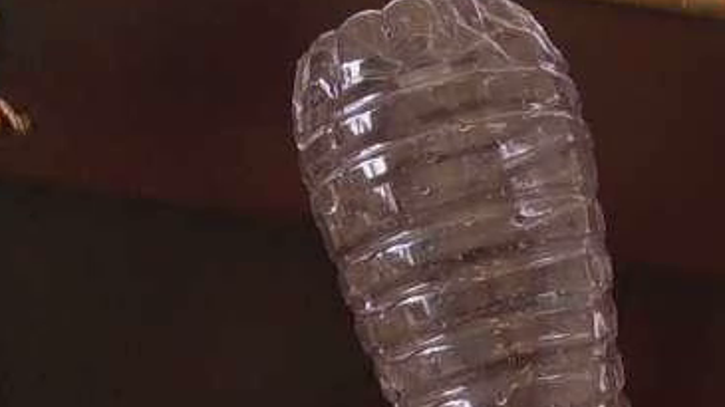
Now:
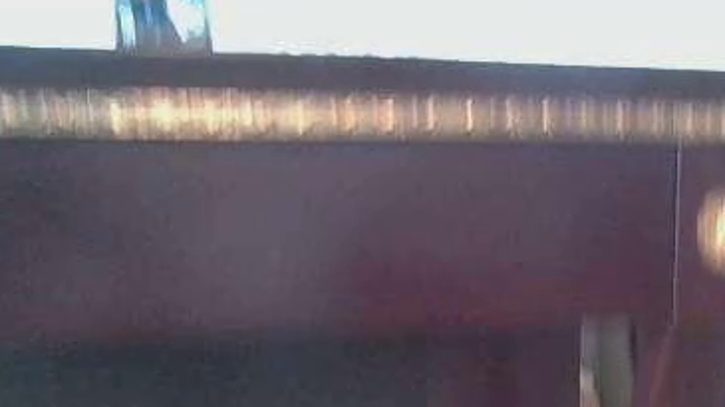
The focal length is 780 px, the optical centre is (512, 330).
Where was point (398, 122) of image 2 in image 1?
out of view
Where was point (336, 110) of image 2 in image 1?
out of view
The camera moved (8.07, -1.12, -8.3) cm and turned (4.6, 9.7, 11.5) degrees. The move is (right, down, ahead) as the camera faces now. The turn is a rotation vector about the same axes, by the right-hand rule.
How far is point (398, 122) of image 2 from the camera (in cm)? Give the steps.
Match in image 1: out of view, so can't triangulate
Depth by eye ≈ 42.2 cm
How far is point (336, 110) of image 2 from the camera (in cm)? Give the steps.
Match in image 1: out of view, so can't triangulate
Depth by eye ≈ 41.3 cm
